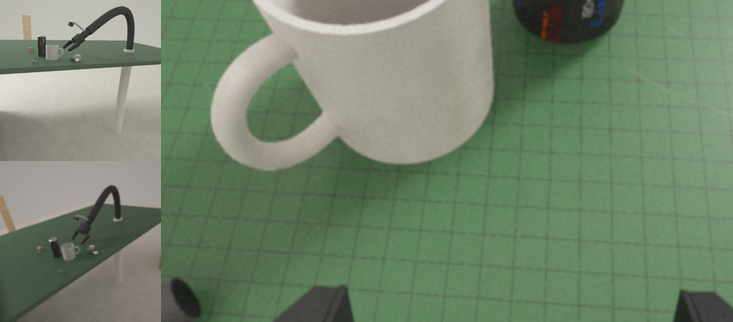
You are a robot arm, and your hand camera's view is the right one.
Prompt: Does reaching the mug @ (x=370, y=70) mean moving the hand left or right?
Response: left

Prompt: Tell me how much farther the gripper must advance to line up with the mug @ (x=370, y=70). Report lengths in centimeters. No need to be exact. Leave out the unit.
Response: 5

